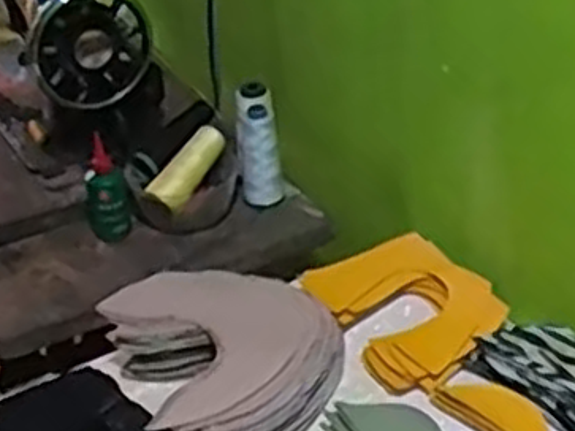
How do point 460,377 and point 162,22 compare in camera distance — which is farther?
point 162,22

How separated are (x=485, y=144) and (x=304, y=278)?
20.8cm

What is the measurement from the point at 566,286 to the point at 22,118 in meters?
0.721

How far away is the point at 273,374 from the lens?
82.8 cm

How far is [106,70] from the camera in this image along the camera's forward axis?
1.113 metres

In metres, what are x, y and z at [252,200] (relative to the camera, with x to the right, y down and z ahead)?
(-0.039, -0.016, 1.122)

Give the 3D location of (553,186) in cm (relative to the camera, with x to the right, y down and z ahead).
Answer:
(21.5, -2.3, 82.1)

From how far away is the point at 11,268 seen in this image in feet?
3.481

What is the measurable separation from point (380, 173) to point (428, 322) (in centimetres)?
21.7

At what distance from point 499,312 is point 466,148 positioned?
15.2cm

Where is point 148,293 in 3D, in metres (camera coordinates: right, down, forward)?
(-0.125, 0.070, 0.894)

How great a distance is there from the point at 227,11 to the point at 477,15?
0.460 metres

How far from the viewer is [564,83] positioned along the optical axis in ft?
2.562

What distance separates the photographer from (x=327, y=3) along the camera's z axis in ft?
3.500

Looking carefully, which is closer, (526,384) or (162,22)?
(526,384)

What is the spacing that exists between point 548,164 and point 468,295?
0.494ft

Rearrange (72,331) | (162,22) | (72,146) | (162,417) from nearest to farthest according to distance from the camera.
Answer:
(162,417)
(72,331)
(72,146)
(162,22)

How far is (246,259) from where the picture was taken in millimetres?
1071

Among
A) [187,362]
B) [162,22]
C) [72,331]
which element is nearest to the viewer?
[187,362]

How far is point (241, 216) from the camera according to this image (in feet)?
3.613

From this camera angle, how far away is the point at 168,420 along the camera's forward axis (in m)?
0.786

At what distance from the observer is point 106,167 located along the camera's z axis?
1.046 m
